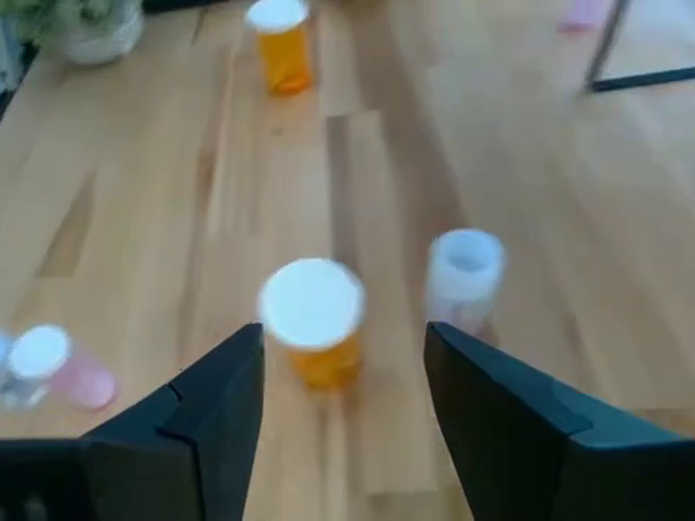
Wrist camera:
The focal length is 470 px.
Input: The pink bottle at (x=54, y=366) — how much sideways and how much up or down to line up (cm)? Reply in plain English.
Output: Roughly 13.1 centimeters left and 6.8 centimeters down.
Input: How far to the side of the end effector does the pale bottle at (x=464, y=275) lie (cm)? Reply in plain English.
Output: 6.0 centimeters right or so.
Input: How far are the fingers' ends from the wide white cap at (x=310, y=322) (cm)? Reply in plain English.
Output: 9.7 centimeters in a straight line.
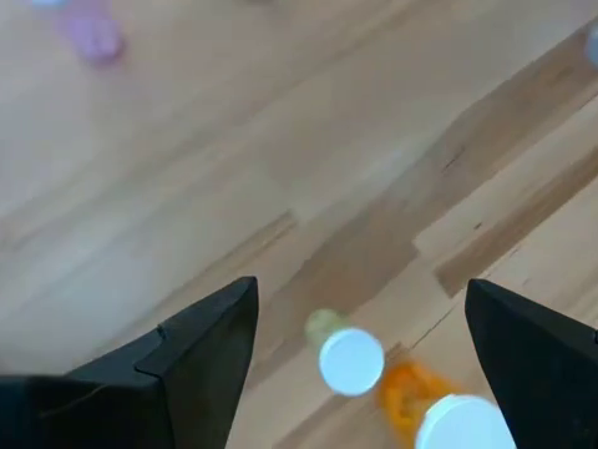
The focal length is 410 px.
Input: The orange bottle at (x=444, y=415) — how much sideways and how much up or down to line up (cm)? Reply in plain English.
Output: Roughly 3.7 centimeters right and 8.0 centimeters down.
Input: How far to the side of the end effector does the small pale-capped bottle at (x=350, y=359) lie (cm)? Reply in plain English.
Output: 0.3 centimeters left or so.
